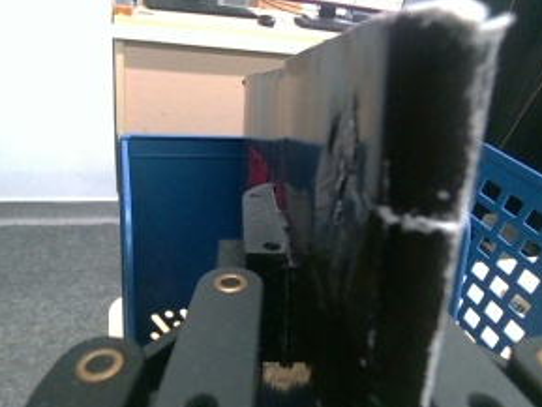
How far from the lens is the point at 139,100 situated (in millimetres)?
1378

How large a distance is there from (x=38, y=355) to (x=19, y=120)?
0.75 meters

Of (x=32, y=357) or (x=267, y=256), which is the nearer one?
(x=267, y=256)

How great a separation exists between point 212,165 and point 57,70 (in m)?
1.24

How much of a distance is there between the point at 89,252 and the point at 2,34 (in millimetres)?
730

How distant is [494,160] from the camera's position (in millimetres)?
290

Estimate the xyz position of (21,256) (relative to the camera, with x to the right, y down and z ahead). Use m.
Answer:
(-0.831, 0.175, 1.295)

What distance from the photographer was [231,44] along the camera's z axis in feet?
4.39

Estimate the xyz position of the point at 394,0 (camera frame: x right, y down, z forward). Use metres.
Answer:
(0.540, -0.889, 1.791)

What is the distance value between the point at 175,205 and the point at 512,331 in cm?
26.1

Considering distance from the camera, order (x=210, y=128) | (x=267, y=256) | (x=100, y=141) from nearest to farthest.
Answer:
(x=267, y=256) < (x=100, y=141) < (x=210, y=128)

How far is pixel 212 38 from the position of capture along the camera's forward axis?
130.9 centimetres

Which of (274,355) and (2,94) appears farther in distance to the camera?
(2,94)

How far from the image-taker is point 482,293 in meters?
0.32

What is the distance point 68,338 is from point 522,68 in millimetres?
1692

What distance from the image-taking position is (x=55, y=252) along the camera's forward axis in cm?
134.3

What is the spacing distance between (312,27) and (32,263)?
52.59 inches

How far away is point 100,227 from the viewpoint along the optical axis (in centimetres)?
149.7

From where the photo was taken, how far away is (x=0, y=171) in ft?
4.40

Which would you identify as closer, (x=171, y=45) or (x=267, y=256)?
(x=267, y=256)

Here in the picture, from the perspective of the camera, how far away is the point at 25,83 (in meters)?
1.21

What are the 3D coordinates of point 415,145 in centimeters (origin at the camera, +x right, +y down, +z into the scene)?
(1.5, -0.6, 4.3)

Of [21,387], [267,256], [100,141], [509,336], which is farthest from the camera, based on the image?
[100,141]
